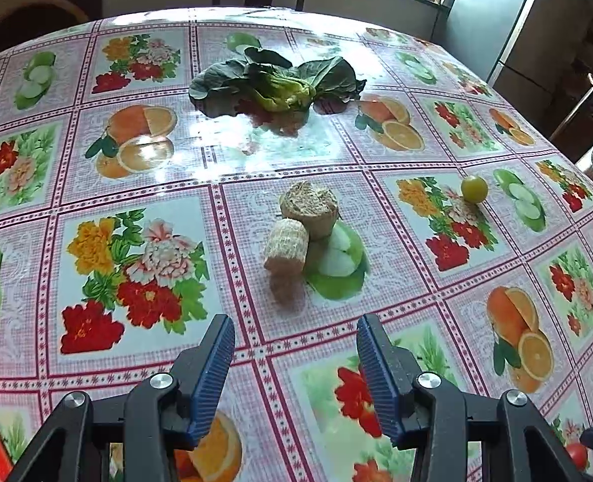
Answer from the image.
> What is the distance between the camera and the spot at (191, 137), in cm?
~23 centimeters
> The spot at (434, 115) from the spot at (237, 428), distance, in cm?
~37 centimeters
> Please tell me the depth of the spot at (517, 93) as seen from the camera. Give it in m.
~1.08 meters
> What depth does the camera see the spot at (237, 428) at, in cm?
~12 centimeters
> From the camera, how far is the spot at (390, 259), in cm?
~20 centimeters
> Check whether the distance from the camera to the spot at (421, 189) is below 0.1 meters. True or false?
false
